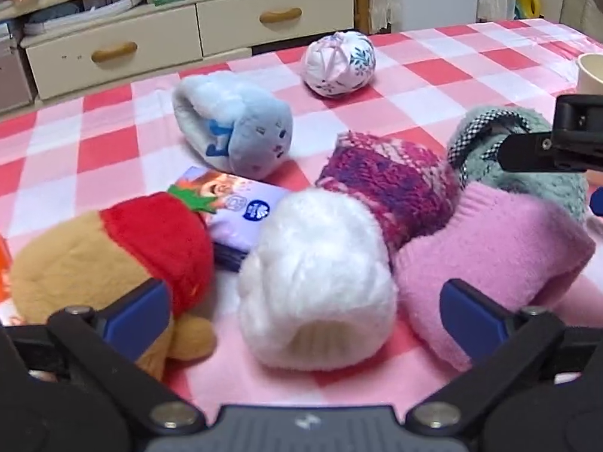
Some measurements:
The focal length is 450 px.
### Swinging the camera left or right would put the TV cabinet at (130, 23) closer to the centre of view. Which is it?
left

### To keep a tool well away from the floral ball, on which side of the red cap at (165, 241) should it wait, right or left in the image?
left

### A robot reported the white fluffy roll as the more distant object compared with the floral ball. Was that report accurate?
no

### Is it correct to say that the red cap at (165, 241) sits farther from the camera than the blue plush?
no

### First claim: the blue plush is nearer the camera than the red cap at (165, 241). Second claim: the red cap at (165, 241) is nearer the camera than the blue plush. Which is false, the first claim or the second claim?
the first claim

